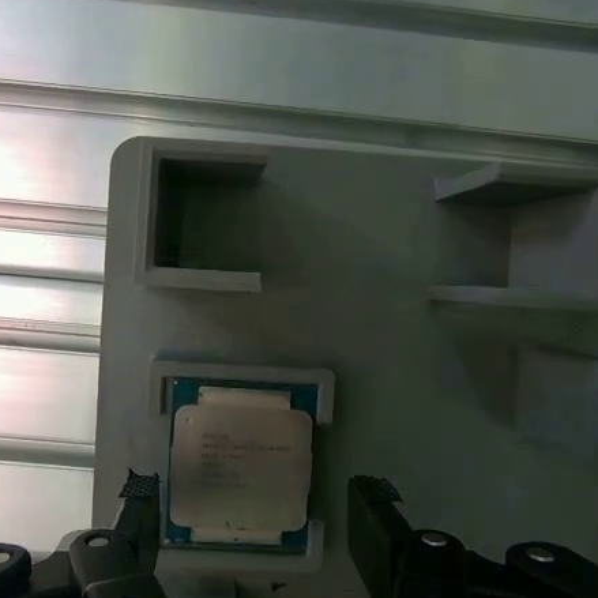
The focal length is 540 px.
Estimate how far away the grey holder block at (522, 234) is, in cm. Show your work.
Real size ≈ 3.7 cm
Edges: (518, 305), (526, 167)
Size in pixels = √((526 - 518)² + (305 - 167)²) = 138 px
Depth = focal length × real size / size in pixels = 540 × 3.7 / 138 = 14.5 cm
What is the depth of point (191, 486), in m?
0.165
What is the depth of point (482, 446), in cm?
18.3
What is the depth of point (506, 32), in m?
0.185
